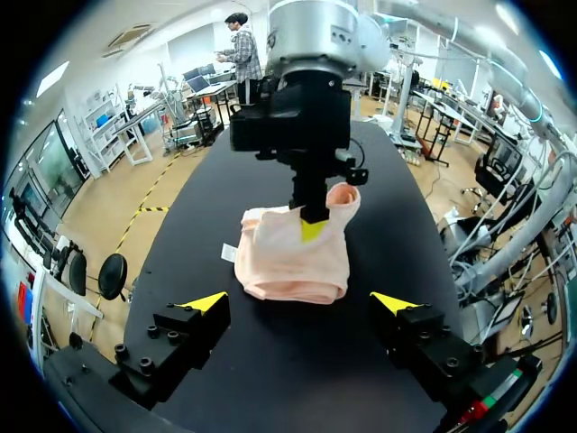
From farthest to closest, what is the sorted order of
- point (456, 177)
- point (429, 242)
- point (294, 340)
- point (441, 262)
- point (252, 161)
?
1. point (456, 177)
2. point (252, 161)
3. point (429, 242)
4. point (441, 262)
5. point (294, 340)

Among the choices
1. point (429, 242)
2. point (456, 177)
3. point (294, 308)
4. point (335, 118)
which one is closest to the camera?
point (335, 118)

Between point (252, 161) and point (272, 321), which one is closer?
point (272, 321)

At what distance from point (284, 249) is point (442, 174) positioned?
226.5 centimetres

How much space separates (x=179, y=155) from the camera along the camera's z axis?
207.0 centimetres

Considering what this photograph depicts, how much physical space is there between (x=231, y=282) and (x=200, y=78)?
2424 mm

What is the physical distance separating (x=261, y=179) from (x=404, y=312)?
0.464 meters

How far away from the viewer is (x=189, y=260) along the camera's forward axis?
1.125 feet

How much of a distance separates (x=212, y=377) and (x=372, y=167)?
2.046 ft

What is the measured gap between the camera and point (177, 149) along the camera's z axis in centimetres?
216.7

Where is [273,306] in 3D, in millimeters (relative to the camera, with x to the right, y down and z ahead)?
(-37, 134, 290)

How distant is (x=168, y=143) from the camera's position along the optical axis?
2105 millimetres

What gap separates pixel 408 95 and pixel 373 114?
990 mm

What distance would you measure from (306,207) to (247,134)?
10.3 centimetres

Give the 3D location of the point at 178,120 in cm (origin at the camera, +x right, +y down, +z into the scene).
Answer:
(-162.4, -142.2, 197.3)

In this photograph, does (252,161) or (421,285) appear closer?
(421,285)

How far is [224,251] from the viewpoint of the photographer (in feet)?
1.037

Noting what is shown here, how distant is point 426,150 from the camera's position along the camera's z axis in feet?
5.941

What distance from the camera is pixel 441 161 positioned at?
1.758 m

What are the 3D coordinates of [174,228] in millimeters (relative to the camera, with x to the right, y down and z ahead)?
(-294, 12, 395)

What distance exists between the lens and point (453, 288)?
0.916ft

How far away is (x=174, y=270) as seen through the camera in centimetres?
32.8

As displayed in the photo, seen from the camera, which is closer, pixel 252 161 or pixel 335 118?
pixel 335 118
